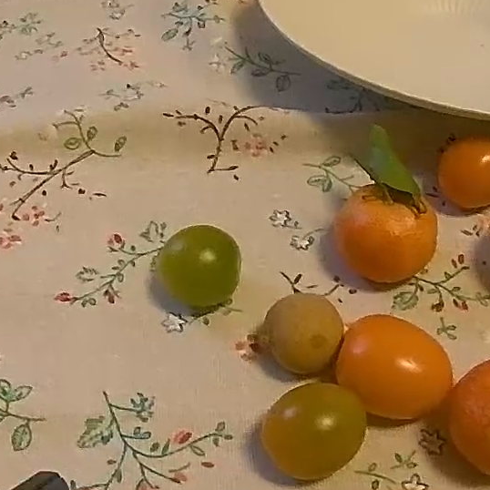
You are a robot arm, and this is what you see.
Going by the photo, to move the green tomato located at (x=196, y=260) to where the orange tomato located at (x=393, y=363) is, would you go right or left?
right

quick one: in the image, would the orange tomato located at (x=393, y=363) go down or up to get to the green tomato located at (x=196, y=260)?
up

Given a maximum jaw aperture of 5.6cm, is the green tomato located at (x=196, y=260) too wide to be grasped between the jaws?
no

Robot gripper fingers open to 8cm: is the orange tomato located at (x=393, y=363) too wide to fit between them?
no

